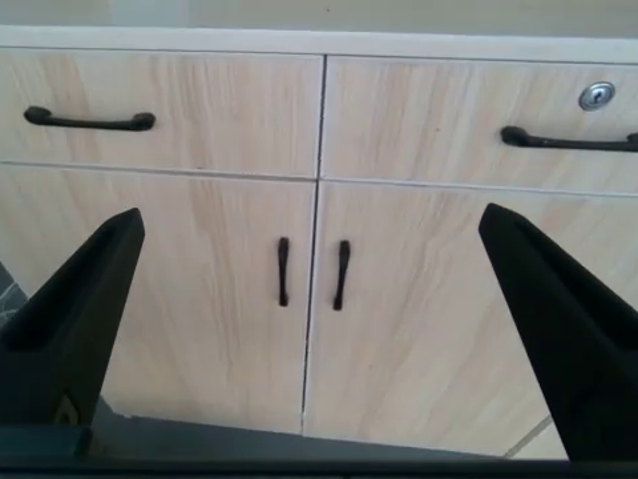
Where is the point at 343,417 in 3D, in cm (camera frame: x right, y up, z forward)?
(5.7, -42.8, 105.4)

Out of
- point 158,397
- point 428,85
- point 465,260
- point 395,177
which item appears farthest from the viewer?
point 158,397

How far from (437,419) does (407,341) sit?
1.167 feet

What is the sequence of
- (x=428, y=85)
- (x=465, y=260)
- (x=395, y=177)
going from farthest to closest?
(x=465, y=260) → (x=395, y=177) → (x=428, y=85)

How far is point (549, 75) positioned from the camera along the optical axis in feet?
1.300

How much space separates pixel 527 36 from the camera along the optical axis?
0.381 m

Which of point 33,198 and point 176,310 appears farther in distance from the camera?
point 176,310

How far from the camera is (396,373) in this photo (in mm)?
862

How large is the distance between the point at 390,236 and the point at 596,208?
0.772ft

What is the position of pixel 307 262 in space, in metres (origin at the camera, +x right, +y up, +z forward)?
(-0.016, -0.033, 0.587)

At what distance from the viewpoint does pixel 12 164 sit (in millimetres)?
462

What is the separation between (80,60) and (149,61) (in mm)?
63

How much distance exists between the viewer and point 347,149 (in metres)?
0.450

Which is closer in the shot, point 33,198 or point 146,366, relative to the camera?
point 33,198

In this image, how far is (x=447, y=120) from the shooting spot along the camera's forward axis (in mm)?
429

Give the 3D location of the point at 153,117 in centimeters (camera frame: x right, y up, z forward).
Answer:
(-16.1, 11.8, 41.5)

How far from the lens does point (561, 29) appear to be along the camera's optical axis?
1.286ft

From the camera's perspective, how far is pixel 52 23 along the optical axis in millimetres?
353

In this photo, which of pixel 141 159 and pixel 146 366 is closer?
pixel 141 159

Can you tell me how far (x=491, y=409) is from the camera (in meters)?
0.929

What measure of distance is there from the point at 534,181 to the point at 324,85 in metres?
0.258

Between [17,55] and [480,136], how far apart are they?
1.433 ft

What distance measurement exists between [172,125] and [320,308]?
14.59 inches
